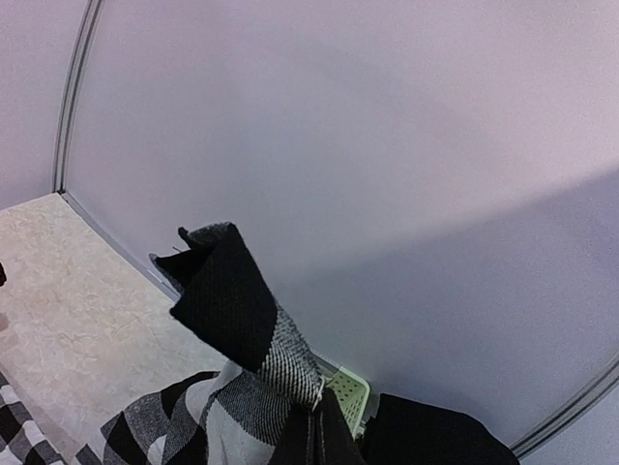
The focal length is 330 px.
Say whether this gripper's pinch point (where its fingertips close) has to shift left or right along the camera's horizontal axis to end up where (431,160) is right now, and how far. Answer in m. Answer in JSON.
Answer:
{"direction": "right", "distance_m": 0.151}

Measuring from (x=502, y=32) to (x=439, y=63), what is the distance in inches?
3.76

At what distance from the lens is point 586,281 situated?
35.2 cm

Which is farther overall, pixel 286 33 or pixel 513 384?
pixel 513 384

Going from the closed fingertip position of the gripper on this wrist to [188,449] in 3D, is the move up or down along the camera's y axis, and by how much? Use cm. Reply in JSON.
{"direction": "down", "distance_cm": 5.3}

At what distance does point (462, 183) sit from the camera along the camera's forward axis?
0.384 metres

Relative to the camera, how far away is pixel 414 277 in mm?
444

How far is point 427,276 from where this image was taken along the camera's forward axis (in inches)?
17.20

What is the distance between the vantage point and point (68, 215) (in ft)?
2.025

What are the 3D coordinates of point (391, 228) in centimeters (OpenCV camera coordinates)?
(10.8, -0.4, 43.5)

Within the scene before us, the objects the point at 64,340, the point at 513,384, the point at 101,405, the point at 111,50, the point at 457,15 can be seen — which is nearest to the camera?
the point at 457,15

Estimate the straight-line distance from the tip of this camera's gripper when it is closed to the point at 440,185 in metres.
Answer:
0.361

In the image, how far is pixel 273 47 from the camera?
1.361 ft

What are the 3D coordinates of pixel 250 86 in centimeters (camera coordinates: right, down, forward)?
(-8.7, -21.0, 44.4)

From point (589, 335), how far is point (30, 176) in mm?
1172

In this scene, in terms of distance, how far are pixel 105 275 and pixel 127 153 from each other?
0.792 ft

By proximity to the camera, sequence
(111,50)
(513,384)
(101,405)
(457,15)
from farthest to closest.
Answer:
(111,50)
(513,384)
(101,405)
(457,15)

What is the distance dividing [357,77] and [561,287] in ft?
1.326

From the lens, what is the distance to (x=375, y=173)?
1.381ft

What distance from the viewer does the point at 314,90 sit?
41.5 cm

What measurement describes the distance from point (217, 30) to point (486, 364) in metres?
0.670

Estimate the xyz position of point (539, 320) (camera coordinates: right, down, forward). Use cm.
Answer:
(33.5, 13.0, 39.3)

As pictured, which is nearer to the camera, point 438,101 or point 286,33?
point 438,101

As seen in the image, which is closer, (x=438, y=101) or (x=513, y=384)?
(x=438, y=101)

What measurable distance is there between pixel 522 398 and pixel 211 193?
2.088 feet

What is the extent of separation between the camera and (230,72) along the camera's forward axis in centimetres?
44.7

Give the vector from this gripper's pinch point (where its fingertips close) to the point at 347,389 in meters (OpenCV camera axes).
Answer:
(0.063, 0.226, 0.441)
